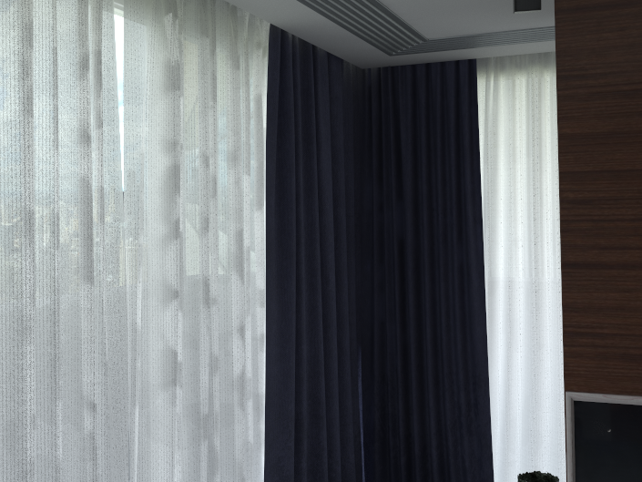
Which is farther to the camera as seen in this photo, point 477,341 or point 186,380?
point 477,341

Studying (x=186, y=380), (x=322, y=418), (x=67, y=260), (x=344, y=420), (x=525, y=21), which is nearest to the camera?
(x=67, y=260)

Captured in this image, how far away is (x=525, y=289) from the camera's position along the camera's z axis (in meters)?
4.12

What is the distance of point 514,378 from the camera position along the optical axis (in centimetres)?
416

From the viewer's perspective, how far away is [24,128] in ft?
6.40

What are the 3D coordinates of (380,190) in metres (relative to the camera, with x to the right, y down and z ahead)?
(0.32, -0.27, 4.29)

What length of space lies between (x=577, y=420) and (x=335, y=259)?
1.67 metres

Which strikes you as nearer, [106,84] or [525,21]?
[106,84]

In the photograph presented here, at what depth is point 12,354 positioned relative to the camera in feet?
6.45

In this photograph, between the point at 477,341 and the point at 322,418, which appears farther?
the point at 477,341

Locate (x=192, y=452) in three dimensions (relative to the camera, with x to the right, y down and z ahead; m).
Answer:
(-0.44, 0.71, 2.77)

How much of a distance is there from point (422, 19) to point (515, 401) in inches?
80.5

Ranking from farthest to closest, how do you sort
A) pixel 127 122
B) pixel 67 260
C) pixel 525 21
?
pixel 525 21, pixel 127 122, pixel 67 260

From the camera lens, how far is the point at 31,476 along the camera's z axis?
6.53 ft

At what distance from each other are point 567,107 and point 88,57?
4.83 feet

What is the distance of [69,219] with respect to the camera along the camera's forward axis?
2.17m

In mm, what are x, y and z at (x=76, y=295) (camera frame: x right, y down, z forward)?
(-662, 147, 2184)

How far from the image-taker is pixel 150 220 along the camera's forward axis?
256 cm

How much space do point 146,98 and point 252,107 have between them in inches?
27.3

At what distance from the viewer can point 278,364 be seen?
338 centimetres

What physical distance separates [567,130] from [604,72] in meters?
0.21

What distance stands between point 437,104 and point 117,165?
2181 millimetres

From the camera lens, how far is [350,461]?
4069 millimetres
